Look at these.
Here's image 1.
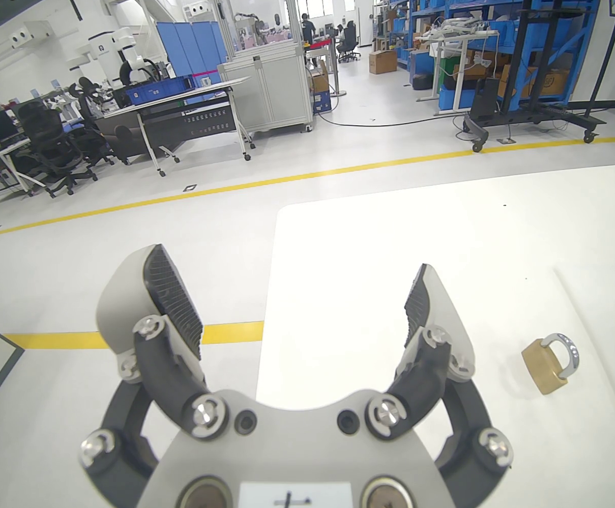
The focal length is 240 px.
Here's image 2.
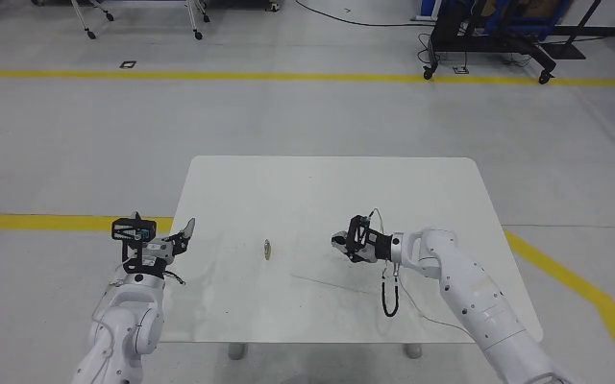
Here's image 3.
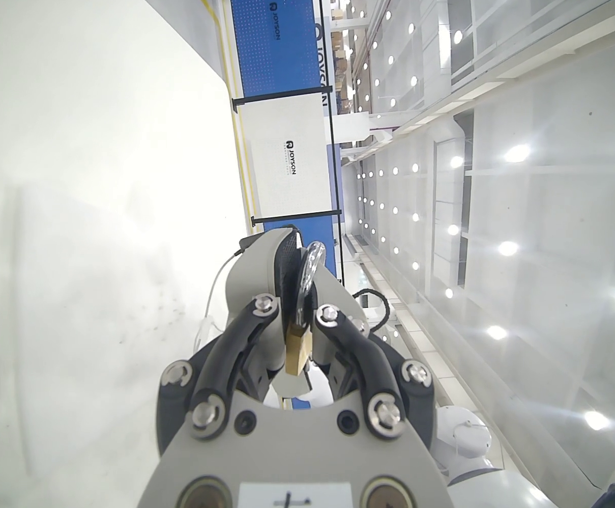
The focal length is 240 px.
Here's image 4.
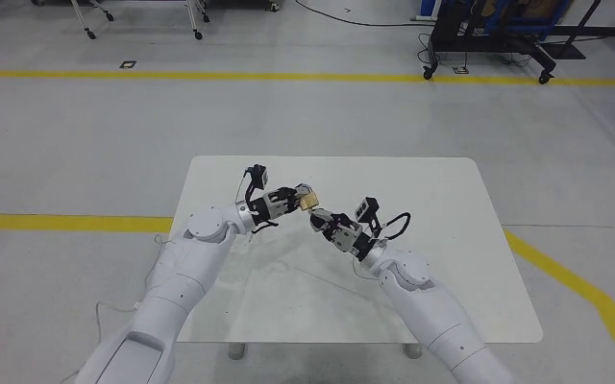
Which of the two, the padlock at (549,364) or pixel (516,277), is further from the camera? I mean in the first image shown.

pixel (516,277)

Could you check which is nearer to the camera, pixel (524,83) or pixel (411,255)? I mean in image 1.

pixel (411,255)

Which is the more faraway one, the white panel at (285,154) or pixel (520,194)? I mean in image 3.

pixel (520,194)

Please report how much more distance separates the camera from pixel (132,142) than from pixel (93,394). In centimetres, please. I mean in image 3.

6 cm

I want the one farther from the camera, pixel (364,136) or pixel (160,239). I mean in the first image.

pixel (364,136)

